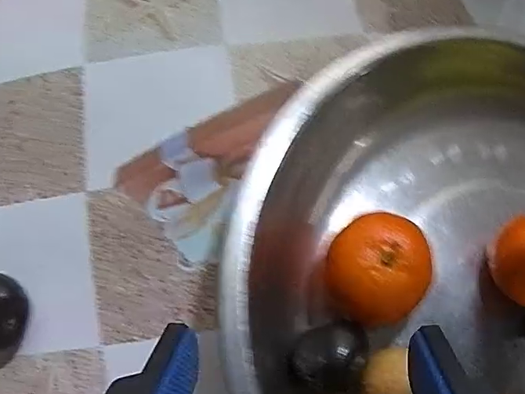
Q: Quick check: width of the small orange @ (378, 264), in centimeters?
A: ~3.8 centimeters
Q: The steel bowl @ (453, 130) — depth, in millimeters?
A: ~210 millimeters
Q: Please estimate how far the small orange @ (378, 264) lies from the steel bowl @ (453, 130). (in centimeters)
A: ~8.9 centimeters
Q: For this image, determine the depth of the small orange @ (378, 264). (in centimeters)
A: ~15.3 centimeters
